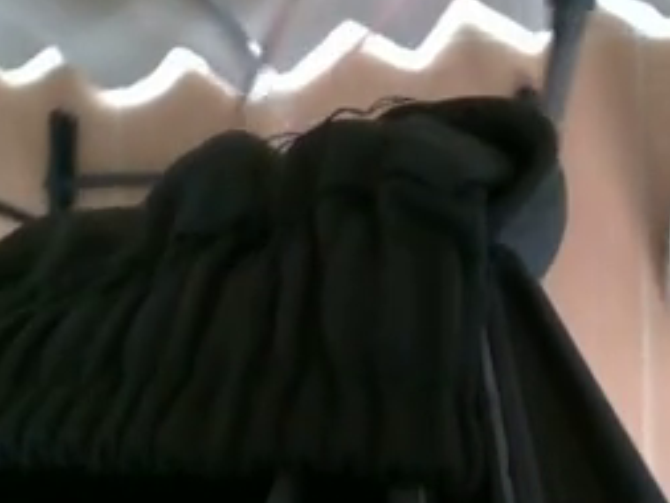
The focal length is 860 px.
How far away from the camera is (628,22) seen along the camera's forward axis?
1.311m

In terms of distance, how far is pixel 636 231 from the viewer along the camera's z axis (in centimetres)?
127.4

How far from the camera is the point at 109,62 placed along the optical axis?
4.326 ft

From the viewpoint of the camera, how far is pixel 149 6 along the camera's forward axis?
1.112 metres

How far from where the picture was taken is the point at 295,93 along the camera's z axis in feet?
4.604

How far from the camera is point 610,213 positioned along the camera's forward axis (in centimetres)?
128.5

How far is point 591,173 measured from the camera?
129.9 centimetres

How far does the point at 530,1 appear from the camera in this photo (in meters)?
1.187
